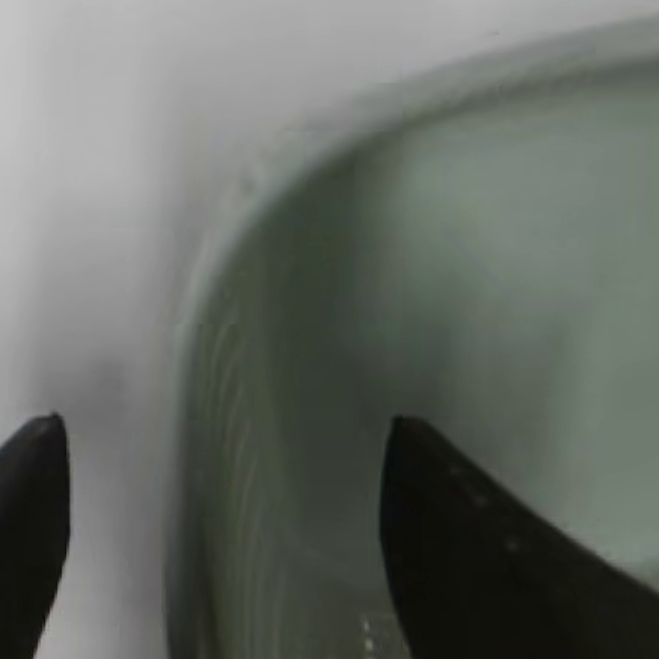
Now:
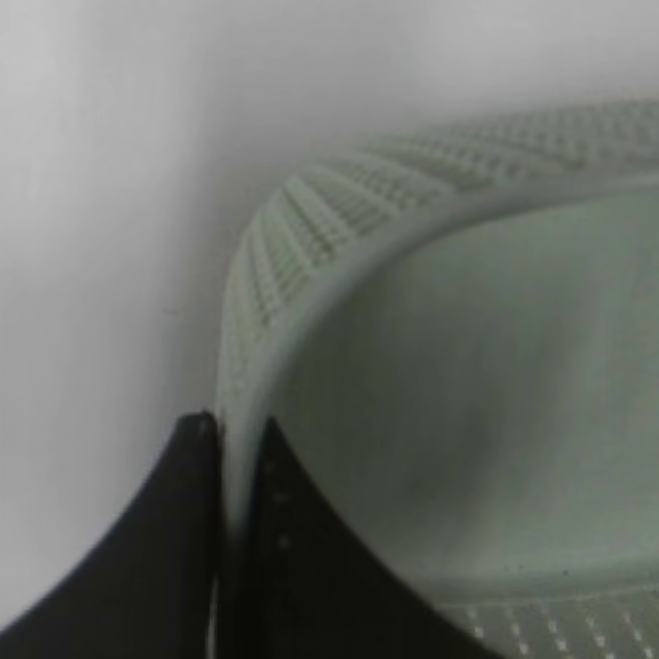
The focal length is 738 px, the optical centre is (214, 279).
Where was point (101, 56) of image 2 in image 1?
[33, 126]
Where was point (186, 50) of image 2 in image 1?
[125, 119]
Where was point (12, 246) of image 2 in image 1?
out of view
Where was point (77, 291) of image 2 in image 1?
[12, 378]
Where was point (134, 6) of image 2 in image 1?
[68, 73]
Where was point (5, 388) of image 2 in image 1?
out of view
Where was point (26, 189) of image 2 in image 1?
out of view
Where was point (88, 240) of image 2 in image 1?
[22, 322]
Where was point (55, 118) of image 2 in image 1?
out of view
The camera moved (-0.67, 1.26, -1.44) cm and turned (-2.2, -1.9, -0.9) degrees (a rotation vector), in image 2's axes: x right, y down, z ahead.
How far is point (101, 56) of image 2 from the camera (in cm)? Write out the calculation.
In image 1: (33, 126)
Lens distortion: small
Corrected for the turn = (33, 126) rotated by (2.2, 1.9, 0.9) degrees = (60, 95)
Shift in x = 60 − 101 = -41 px
Pixels from centre = 60 − 214 = -154 px
Depth = (focal length × move right − pixels from centre × move ahead) ÷ shift = (738 × (-0.67) − (-154) × (-1.44)) ÷ (-41) = (-494.46 − 221.76) ÷ (-41) = -716.22 ÷ (-41) = 17.5 cm
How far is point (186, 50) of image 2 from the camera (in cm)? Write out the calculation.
In image 1: (125, 119)
Lens distortion: small
Corrected for the turn = (125, 119) rotated by (2.2, 1.9, 0.9) degrees = (152, 88)
Shift in y = 88 − 50 = 38 px
Pixels from centre = 88 − 279 = -191 px
Depth = (focal length × move down − pixels from centre × move ahead) ÷ shift = (738 × 1.26 − (-191) × (-1.44)) ÷ 38 = (929.88 − 275.04) ÷ 38 = 654.84 ÷ 38 = 17.2 cm
